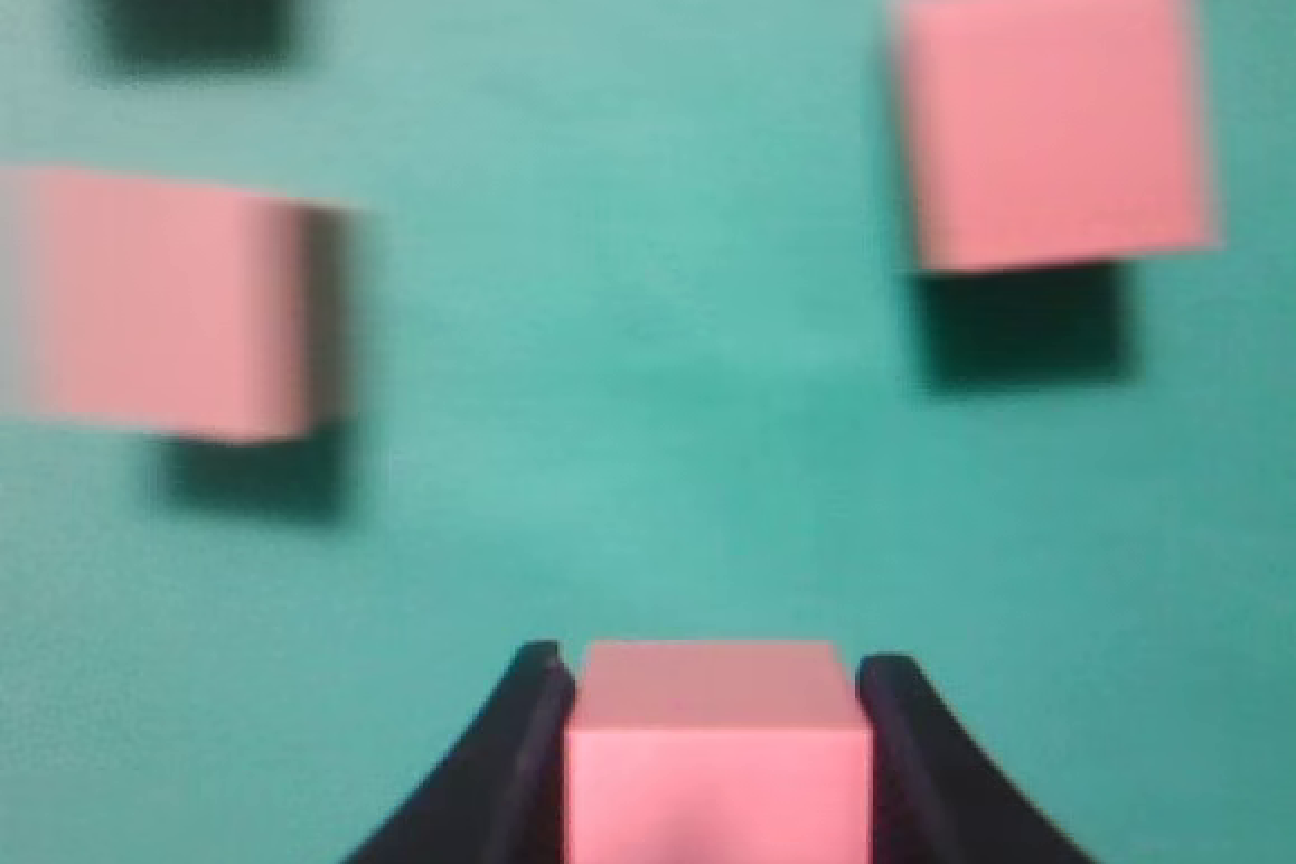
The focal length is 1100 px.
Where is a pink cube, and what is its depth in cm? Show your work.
Pixel: (717, 806)
Opposite edges: (567, 813), (871, 813)
Size in the image = 871 - 567 = 304 px
Real size ≈ 2.9 cm
Depth = focal length × real size / size in the image = 1100 × 2.9 / 304 = 10.5 cm
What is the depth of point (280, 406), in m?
0.140
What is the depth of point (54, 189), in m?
0.133
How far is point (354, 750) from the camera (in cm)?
17.4
